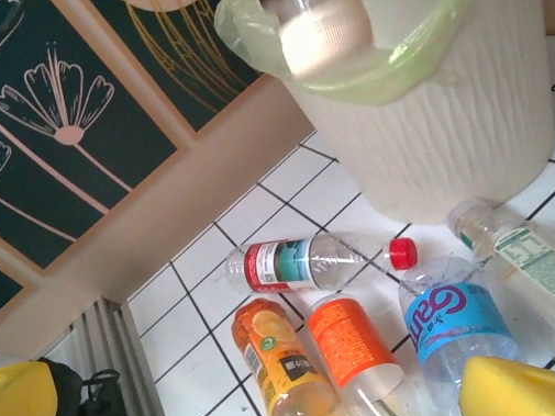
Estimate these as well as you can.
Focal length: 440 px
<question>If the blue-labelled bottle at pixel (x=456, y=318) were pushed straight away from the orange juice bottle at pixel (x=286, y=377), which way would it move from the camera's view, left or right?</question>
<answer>right</answer>
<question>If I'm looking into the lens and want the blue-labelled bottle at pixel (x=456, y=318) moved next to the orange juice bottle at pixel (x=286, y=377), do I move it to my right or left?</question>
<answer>right</answer>
